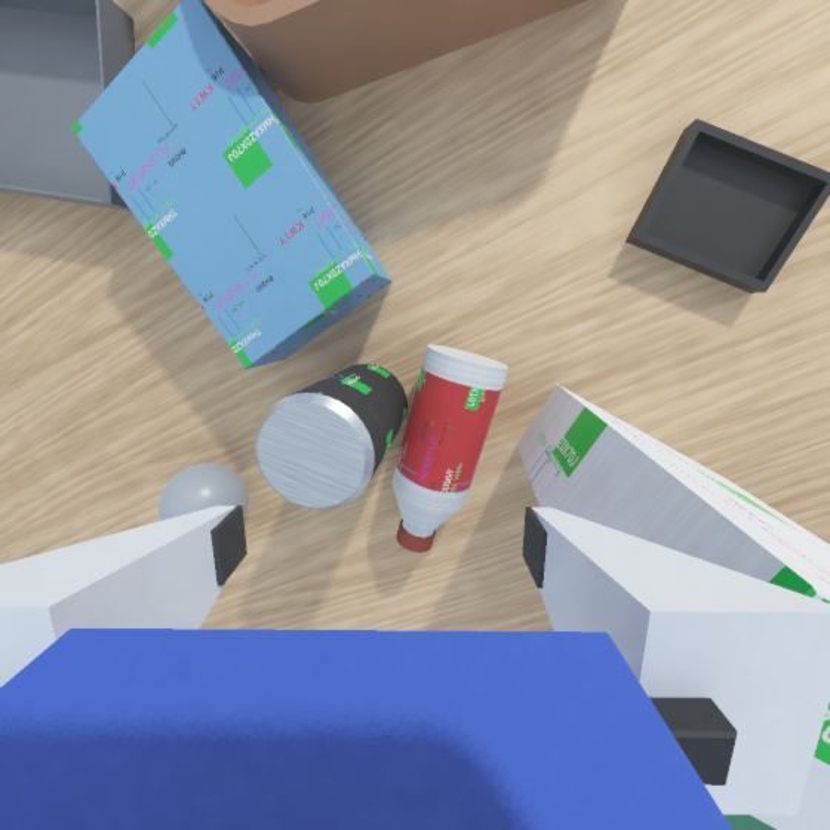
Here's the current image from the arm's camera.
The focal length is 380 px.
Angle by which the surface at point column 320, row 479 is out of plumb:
90°
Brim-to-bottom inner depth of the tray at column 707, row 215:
0.9cm
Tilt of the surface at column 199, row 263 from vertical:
90°
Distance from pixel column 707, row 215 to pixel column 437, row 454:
23.3cm
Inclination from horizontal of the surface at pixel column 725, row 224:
0°
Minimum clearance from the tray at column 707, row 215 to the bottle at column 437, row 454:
11.3cm
